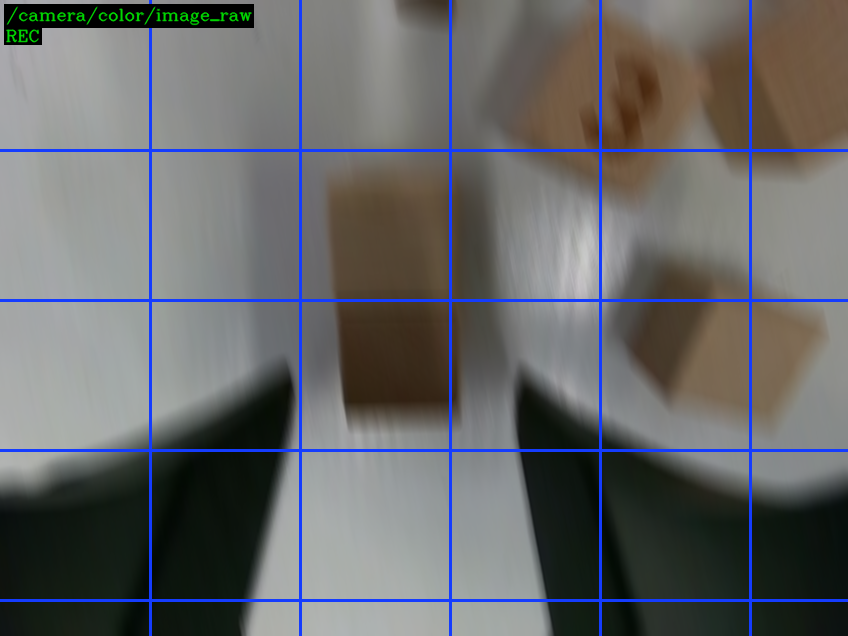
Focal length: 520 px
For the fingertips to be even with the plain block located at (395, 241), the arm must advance 0.8 centimeters.
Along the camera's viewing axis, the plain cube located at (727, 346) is 12.5 centimeters out.
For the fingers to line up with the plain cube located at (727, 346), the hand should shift 8.0 centimeters right.
